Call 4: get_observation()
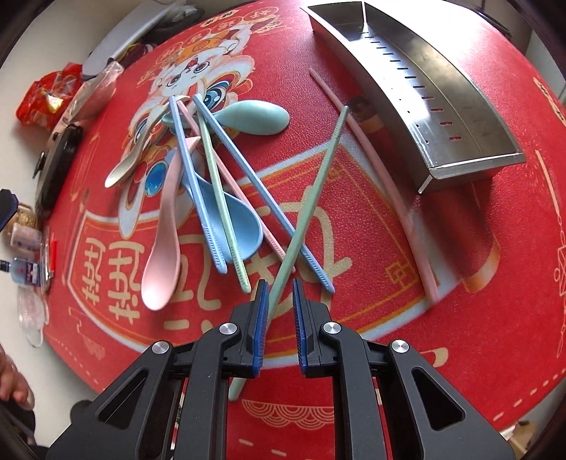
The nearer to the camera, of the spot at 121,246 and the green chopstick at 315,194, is the green chopstick at 315,194.
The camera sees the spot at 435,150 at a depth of 12.3 cm.
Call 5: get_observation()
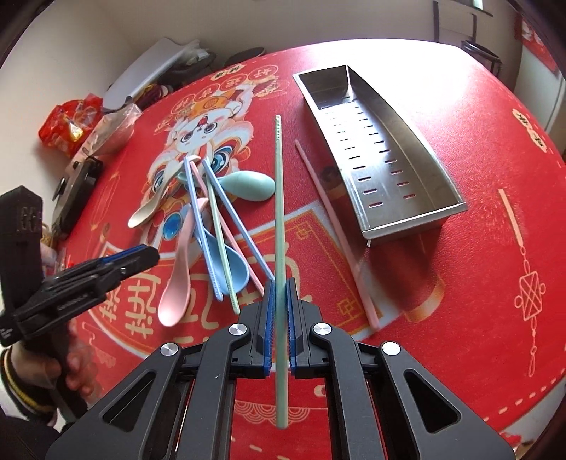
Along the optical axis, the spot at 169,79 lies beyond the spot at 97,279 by 64.6 cm.
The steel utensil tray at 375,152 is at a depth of 21.6 cm.
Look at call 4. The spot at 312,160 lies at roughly 15.0 cm from the camera.
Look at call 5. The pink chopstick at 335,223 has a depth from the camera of 19.4 cm.
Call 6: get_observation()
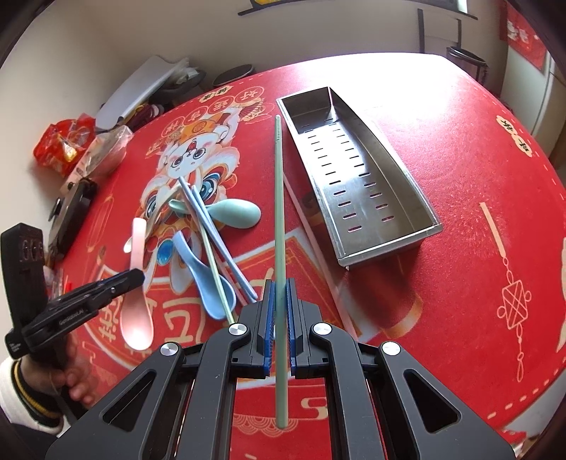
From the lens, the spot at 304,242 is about 22.2 cm away.
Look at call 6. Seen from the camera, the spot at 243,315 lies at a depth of 9.0 cm.
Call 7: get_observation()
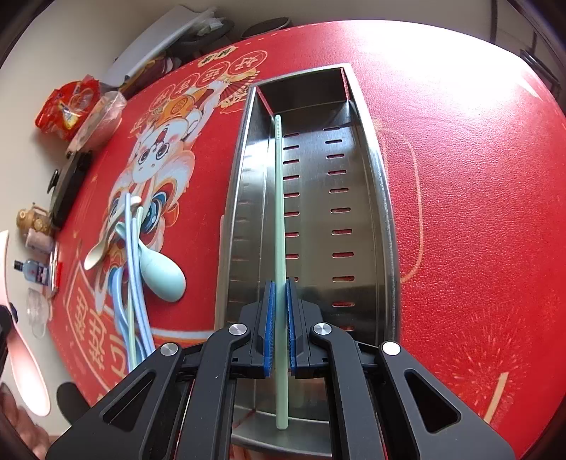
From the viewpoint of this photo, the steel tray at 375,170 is 10.7 cm away.
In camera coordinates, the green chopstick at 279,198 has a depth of 14.3 cm.
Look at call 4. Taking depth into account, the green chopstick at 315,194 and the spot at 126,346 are 23.2 cm apart.
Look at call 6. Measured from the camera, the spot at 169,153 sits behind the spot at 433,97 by 12.8 cm.
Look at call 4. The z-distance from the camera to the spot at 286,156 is 15.7 cm.
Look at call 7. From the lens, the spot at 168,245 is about 19.9 cm away.
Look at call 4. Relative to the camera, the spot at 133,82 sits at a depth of 32.3 cm.
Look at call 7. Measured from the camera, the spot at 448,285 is 10.7 cm away.
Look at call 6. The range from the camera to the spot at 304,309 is 9.3 cm.
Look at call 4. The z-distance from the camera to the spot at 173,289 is 14.4 cm.
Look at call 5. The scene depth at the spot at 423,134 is 20.8 cm.
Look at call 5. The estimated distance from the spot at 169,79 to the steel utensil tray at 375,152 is 105.9 cm.
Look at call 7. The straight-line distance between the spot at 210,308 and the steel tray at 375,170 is 15.2 cm.
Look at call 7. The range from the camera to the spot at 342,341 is 7.0 cm.
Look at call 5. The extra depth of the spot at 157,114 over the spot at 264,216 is 25.5 cm.
